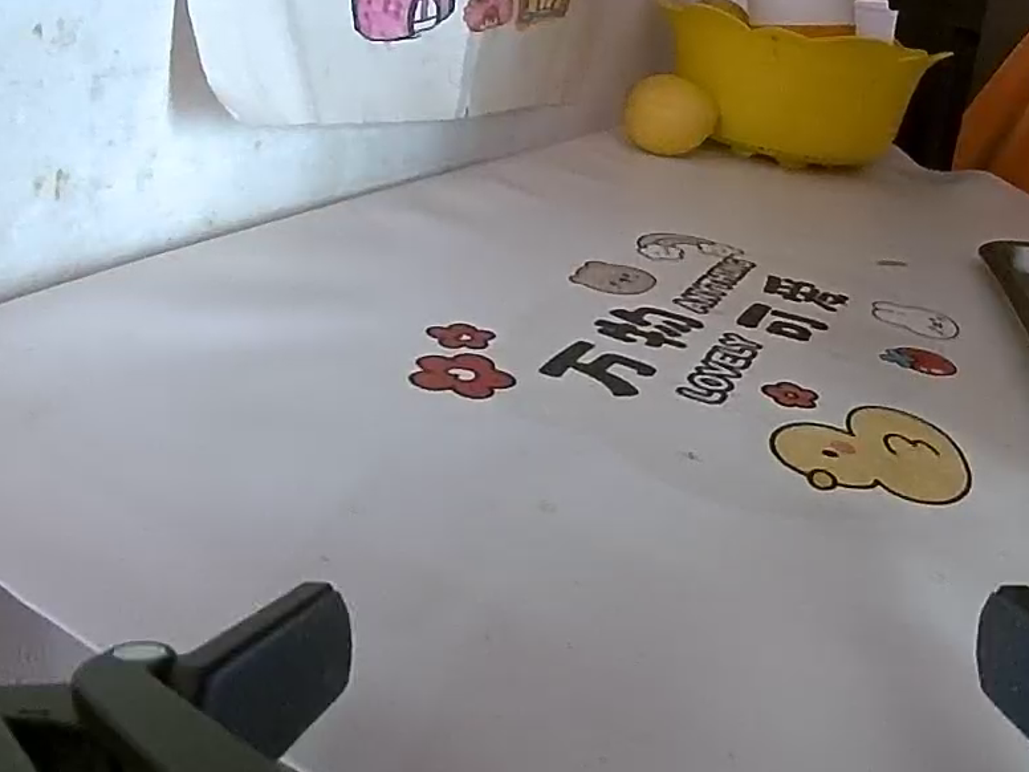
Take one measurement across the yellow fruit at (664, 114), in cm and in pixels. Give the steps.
Real size: about 6.0 cm
Edges: (627, 96), (708, 136)
Size in pixels = sqrt((708 - 627)^2 + (136 - 96)^2) = 90 px
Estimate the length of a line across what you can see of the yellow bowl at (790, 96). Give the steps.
Real size: about 16.5 cm
Edges: (677, 68), (902, 118)
Size in pixels = sqrt((902 - 677)^2 + (118 - 68)^2) = 230 px
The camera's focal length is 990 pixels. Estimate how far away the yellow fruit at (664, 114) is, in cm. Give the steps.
Depth = focal length * real size / size in pixels = 990 * 6.0 / 90 = 66.0 cm
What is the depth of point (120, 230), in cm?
30.9
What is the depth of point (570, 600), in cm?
20.0
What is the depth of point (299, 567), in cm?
19.0
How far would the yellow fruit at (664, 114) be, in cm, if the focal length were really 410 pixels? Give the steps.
Depth = focal length * real size / size in pixels = 410 * 6.0 / 90 = 27.3 cm
